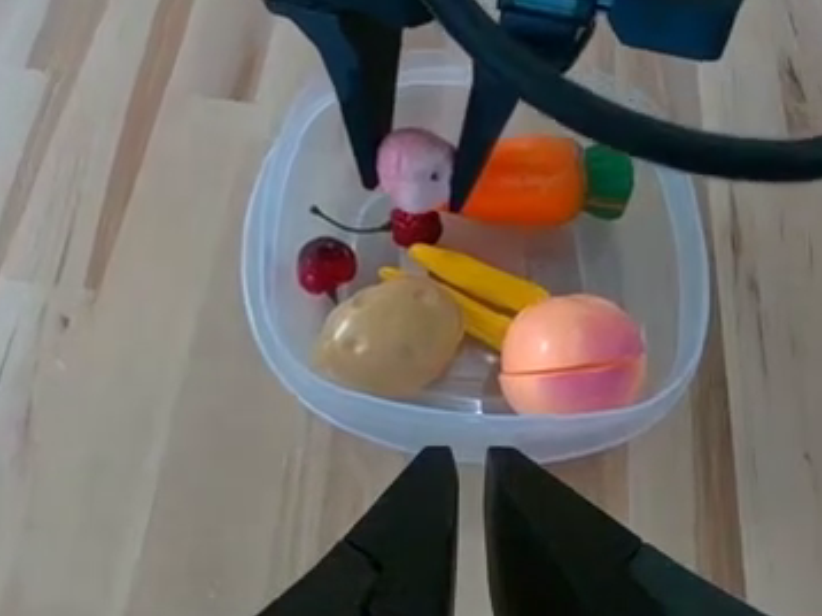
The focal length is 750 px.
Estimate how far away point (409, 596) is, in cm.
6.3
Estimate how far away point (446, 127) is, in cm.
36.5
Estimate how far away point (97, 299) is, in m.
0.313
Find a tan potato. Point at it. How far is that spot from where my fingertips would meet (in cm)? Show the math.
Where the fingertips would meet: pixel (484, 487), depth ≈ 11.0 cm
Tan potato: pixel (391, 336), depth ≈ 27.2 cm
Ahead = object depth - fingertip depth = 27.2 - 11.0 = 16.2 cm
Right of the fingertips ≈ -1.9 cm
Down from the fingertips ≈ -2.7 cm
Total distance = sqrt(ahead^2 + right^2 + down^2) = sqrt(16.2^2 + (-1.9)^2 + (-2.7)^2) = 16.5 cm
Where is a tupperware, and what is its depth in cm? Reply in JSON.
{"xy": [634, 260], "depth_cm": 33.9}
